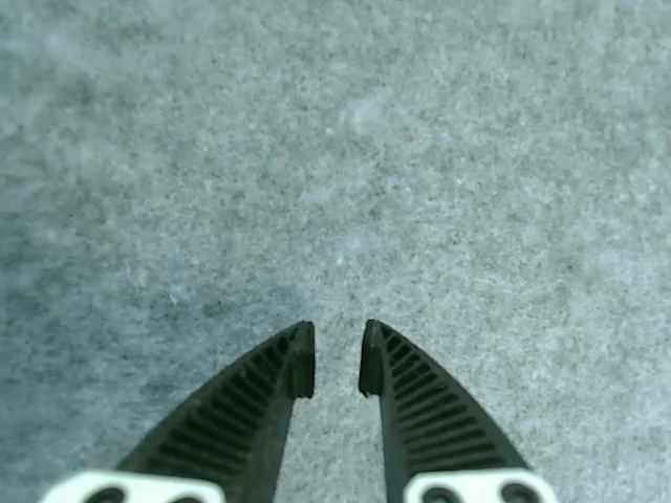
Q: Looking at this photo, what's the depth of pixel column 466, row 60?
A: 7.3 inches
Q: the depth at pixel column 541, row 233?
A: 7.3 inches
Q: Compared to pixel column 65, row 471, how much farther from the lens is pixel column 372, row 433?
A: 1.0 inches
